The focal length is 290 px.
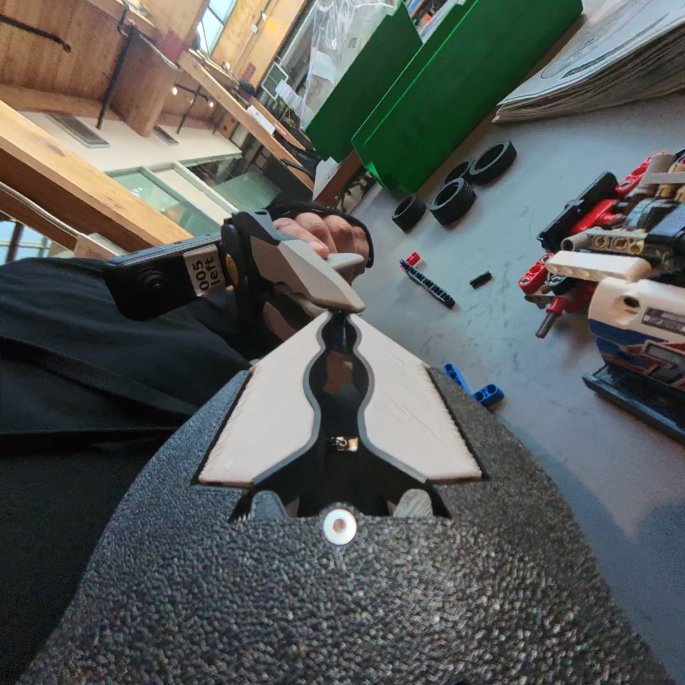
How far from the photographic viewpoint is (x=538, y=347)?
0.543 ft

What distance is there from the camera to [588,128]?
0.754 feet

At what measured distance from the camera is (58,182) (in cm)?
69.9

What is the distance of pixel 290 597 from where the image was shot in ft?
0.142

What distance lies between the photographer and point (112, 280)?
0.181m

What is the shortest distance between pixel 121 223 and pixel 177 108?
6004mm

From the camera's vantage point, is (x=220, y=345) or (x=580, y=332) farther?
(x=220, y=345)

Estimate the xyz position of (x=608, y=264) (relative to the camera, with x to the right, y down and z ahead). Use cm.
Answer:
(10.4, -3.0, 11.2)

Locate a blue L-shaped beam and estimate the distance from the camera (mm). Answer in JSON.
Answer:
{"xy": [490, 395], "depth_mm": 162}

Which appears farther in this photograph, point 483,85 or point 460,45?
point 483,85

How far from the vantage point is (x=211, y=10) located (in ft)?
14.442

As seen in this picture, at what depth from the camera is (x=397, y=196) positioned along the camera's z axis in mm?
507

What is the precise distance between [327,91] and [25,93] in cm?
447.8

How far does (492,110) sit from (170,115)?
6.509 meters

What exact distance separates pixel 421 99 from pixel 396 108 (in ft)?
0.107

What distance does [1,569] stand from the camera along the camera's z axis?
0.151 meters

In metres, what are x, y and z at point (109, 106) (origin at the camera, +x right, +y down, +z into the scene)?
(-3.257, -3.292, 4.015)

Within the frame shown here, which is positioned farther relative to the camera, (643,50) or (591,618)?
(643,50)
